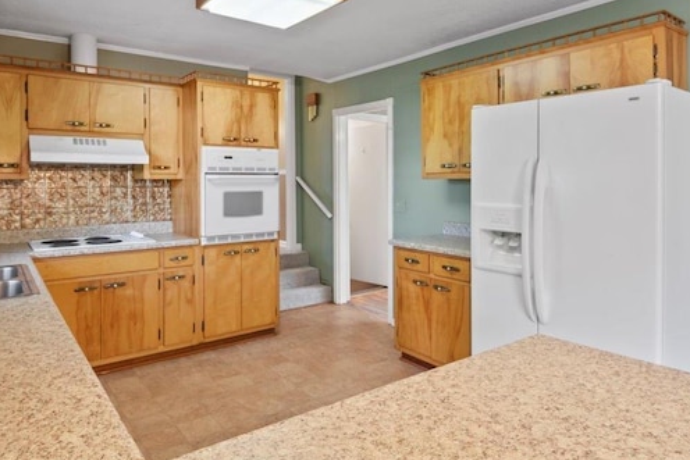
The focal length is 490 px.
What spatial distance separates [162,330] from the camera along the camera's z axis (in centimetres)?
352

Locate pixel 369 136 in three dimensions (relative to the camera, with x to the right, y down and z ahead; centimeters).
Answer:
(30, -119, 618)

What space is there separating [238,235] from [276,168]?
647 millimetres

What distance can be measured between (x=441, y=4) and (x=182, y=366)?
9.90 ft

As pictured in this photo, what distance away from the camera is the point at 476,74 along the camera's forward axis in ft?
10.7

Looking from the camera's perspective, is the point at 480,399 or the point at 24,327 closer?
the point at 480,399

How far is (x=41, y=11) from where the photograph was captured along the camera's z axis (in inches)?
118

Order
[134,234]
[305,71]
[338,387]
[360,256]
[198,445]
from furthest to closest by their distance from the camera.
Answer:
[360,256] → [305,71] → [134,234] → [338,387] → [198,445]

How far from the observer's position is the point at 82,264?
3.14 metres

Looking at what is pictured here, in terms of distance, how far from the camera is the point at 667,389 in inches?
40.6

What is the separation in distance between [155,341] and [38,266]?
964 mm

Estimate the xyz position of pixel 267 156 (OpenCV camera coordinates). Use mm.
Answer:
(-648, -618, 4000)

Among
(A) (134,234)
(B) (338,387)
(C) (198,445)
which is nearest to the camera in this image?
(C) (198,445)

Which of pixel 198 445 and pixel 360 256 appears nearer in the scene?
pixel 198 445

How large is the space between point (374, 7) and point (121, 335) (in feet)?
9.18

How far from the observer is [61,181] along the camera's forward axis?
3.58 metres

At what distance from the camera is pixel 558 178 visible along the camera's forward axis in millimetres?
2469

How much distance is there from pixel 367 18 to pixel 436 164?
1131 millimetres

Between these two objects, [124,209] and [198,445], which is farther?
[124,209]

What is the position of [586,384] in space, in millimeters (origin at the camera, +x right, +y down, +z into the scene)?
(488, 312, 1046)

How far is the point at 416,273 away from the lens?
3.46 metres

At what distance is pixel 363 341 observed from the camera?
4058 millimetres

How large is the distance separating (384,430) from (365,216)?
18.2 ft
